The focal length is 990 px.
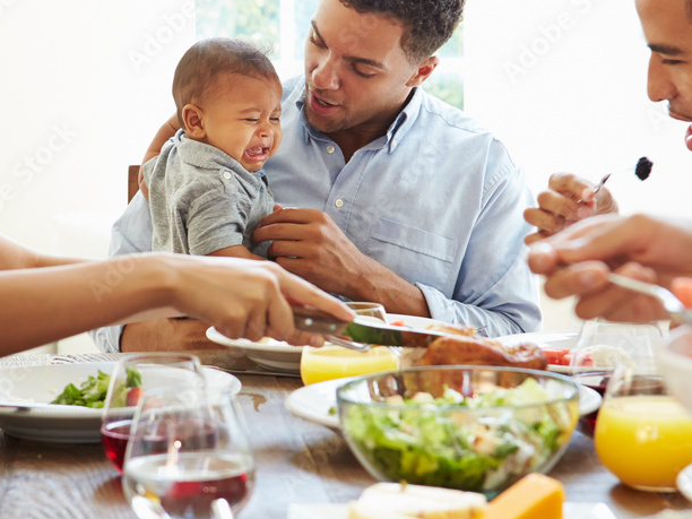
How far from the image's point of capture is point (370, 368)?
1321mm

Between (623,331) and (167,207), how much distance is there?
4.04 feet

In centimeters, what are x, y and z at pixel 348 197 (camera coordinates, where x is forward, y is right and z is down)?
(226, 1, -14)

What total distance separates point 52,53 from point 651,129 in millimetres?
2606

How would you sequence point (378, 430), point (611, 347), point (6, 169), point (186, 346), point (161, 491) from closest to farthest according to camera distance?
point (161, 491) < point (378, 430) < point (611, 347) < point (186, 346) < point (6, 169)

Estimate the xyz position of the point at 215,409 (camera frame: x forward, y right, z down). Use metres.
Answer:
(0.79, -0.10, 0.12)

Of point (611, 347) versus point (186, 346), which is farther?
point (186, 346)

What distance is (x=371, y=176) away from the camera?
7.46ft

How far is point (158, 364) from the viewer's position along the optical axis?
92 centimetres

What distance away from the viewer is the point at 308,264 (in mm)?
1957

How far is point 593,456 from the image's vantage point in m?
1.13

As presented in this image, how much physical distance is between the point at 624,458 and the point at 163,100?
141 inches

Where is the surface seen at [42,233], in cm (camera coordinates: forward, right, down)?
(416, -131, -11)

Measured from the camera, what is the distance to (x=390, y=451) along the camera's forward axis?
928 mm

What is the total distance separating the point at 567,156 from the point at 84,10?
2.19 m

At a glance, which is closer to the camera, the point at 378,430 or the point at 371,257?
the point at 378,430

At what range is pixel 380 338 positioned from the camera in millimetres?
1292

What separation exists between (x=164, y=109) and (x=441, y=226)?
2.34 meters

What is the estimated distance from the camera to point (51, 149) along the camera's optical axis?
4.14 meters

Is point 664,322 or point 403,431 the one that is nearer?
point 403,431

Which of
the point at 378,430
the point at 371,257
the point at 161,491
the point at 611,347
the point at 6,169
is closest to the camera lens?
the point at 161,491

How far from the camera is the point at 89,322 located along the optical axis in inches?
48.1

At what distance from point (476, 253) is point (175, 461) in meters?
1.57
